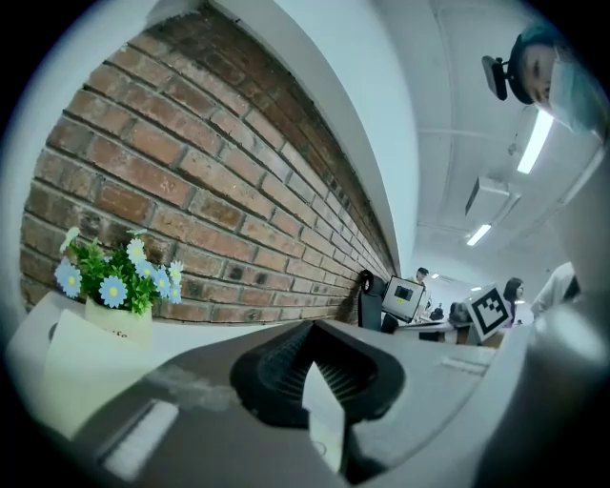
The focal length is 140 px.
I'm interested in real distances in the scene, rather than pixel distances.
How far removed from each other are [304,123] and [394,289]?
179.8cm

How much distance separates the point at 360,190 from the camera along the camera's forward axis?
2.294ft

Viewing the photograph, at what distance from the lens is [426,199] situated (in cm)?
242.2

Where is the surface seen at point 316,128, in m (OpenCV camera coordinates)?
(0.030, -0.392, 0.397)

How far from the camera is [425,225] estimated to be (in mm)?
3058

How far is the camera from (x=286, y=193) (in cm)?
38.8

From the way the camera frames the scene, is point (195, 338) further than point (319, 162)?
No

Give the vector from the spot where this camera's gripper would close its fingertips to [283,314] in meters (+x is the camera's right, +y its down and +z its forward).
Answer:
(-0.096, 0.191, 0.377)

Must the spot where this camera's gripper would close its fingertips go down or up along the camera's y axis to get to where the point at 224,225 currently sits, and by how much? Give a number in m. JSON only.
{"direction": "up", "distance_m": 0.099}

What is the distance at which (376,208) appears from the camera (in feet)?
2.55

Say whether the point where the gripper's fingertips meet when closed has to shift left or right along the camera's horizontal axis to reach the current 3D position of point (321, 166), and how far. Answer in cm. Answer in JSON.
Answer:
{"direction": "right", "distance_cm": 4.0}

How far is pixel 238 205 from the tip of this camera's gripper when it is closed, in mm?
290

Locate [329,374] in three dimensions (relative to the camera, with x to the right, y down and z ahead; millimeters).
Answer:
(15, 87, 79)

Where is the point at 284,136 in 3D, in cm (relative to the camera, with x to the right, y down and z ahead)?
(-6.3, -29.7, 33.2)

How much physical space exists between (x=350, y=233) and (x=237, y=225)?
555 millimetres

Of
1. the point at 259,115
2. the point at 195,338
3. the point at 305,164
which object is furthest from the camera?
the point at 305,164

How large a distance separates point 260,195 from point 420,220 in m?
4.09

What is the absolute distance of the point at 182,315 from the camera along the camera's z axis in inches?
9.56

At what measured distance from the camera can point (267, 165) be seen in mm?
324

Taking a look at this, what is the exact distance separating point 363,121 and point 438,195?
302.7 cm

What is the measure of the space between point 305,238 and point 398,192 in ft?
2.43

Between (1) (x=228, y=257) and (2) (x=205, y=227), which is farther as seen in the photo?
(1) (x=228, y=257)

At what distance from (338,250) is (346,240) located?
75 mm

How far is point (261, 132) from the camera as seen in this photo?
11.26 inches

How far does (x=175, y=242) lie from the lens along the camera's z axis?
0.22 metres

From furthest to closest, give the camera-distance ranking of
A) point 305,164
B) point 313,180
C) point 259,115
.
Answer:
point 313,180 > point 305,164 > point 259,115
